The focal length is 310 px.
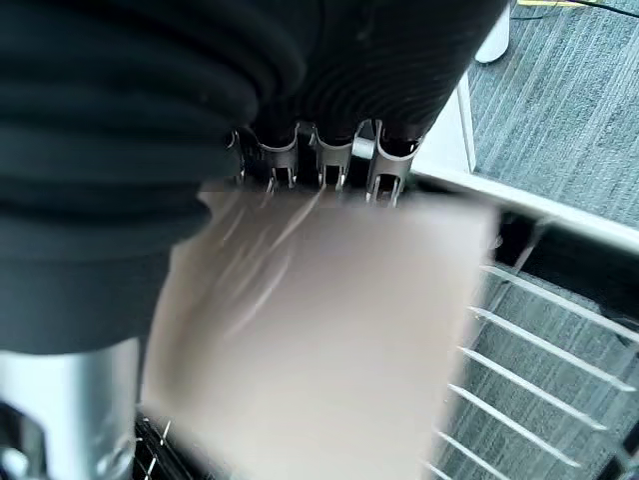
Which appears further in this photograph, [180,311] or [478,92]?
[478,92]

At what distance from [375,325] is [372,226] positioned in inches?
1.44

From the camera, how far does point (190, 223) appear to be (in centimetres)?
6.3

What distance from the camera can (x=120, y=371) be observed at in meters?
0.066

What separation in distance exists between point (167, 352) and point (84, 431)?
63mm

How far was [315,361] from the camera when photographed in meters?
0.113

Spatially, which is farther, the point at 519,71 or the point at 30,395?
the point at 519,71

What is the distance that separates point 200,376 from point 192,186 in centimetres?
8.8

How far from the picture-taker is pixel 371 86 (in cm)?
6.8

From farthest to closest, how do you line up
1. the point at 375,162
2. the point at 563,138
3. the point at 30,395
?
1. the point at 563,138
2. the point at 375,162
3. the point at 30,395

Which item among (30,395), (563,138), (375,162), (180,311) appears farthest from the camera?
(563,138)

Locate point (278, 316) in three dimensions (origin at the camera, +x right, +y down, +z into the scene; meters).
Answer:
(-0.009, 0.022, 0.120)

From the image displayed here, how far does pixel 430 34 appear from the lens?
0.055 m

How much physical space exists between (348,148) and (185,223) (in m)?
0.067

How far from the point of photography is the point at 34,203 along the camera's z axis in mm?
43

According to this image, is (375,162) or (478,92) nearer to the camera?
(375,162)

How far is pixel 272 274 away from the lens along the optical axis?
124 millimetres

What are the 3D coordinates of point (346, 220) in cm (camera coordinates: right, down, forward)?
(1.7, -1.4, 12.2)

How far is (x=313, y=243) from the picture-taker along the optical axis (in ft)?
0.395

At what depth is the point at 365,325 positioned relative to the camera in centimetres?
11.1

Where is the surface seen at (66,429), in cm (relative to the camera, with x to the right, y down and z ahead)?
(-4.6, 3.3, 6.2)

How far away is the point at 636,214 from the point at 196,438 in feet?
2.209

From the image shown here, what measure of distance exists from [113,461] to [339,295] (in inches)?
3.08
